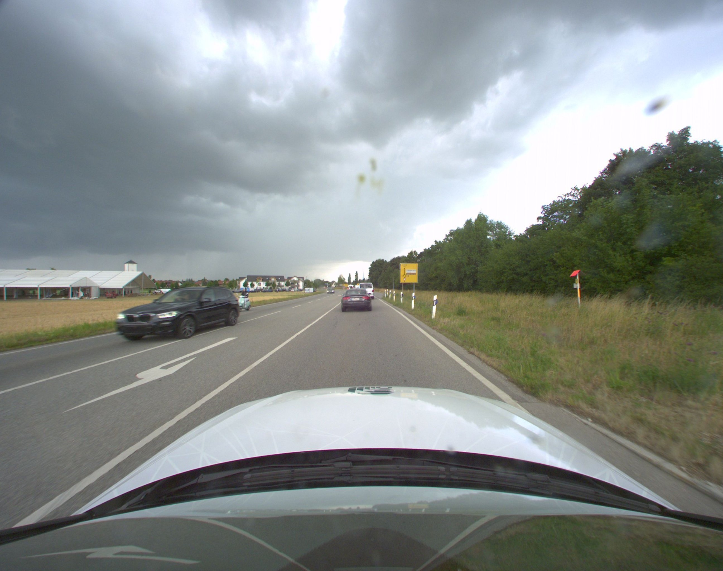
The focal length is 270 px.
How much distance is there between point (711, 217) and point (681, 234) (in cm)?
192

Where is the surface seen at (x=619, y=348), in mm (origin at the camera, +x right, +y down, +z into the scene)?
(5435, 1360, 5806)

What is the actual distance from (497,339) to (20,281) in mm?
96284

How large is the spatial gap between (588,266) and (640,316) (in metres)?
8.80

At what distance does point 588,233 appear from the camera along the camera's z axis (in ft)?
48.1

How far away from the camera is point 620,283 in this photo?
13710 mm

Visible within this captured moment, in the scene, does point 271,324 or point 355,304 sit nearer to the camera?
point 271,324

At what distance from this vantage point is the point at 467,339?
23.5 feet

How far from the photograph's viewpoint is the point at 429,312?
40.1 ft

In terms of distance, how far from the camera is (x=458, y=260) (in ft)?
106

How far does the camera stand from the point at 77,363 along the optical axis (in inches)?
231

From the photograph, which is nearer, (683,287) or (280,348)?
(280,348)

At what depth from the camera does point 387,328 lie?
9.58m

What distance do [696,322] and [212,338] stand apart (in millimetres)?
12590

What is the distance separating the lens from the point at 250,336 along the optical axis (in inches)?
338

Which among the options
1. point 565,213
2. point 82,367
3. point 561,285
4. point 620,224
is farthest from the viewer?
point 565,213

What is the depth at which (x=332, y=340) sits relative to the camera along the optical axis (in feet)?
25.4

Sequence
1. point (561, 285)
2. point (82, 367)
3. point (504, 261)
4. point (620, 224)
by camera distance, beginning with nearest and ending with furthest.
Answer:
point (82, 367) < point (620, 224) < point (561, 285) < point (504, 261)

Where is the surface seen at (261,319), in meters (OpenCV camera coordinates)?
(-5.17, 1.74, 13.29)

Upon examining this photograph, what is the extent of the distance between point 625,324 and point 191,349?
11.9 m

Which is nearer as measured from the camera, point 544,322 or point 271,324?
point 544,322

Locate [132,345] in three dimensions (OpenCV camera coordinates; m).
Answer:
(-6.68, 1.74, 7.70)

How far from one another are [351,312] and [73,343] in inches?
435
